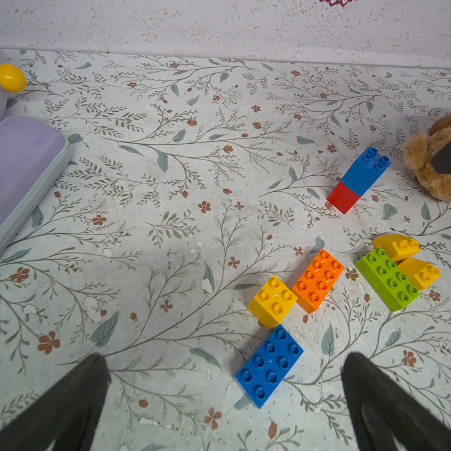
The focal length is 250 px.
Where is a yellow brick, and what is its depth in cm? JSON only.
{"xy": [423, 274], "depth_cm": 27.9}
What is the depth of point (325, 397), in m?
0.238
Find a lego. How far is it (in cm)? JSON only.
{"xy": [377, 268], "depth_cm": 28.7}
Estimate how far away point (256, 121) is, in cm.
41.2
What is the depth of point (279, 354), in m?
0.234
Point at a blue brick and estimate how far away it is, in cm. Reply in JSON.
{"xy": [275, 357], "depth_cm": 23.2}
